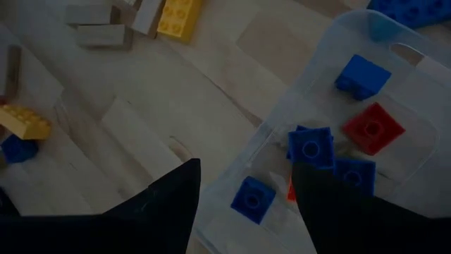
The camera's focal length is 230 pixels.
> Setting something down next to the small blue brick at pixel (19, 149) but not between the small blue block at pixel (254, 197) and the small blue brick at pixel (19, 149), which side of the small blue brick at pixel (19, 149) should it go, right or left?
Left
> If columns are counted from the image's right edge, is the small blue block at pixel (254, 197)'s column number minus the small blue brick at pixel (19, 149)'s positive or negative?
Negative
